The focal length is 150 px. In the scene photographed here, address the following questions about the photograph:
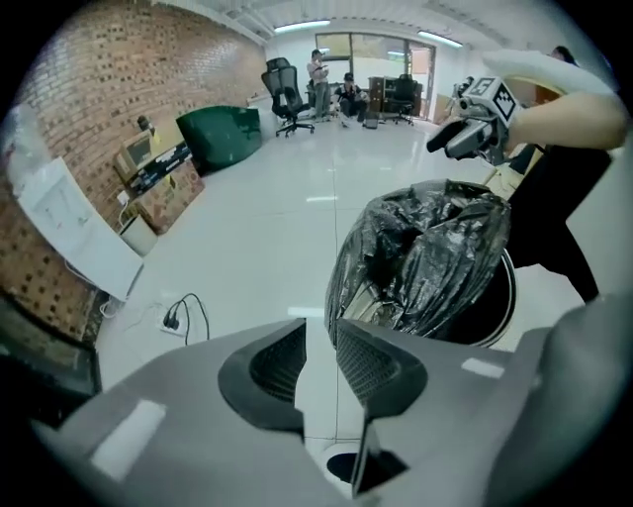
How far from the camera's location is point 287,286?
1.569ft

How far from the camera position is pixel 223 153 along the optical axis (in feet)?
4.28

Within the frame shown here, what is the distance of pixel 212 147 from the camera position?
3.856 ft

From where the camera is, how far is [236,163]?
1464mm

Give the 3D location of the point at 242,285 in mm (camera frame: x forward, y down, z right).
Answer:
(497, 135, -275)

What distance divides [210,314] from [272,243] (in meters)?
0.36

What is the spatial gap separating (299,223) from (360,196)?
35.7cm

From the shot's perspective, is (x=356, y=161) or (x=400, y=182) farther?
(x=356, y=161)

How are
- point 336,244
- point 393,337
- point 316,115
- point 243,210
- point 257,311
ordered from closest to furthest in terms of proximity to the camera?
point 393,337
point 257,311
point 336,244
point 243,210
point 316,115

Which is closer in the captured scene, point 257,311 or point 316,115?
point 257,311

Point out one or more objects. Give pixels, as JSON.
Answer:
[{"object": "bag", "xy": [424, 252]}]

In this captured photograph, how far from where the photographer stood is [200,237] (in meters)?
0.70

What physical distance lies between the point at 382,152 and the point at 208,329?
5.618 feet

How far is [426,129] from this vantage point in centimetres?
218.4

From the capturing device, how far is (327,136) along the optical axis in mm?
1750

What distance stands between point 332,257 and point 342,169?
0.76 meters

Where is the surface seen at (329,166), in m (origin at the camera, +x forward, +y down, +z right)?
(1.036, -0.610, 0.080)

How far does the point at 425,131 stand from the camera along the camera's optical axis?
2.04 meters
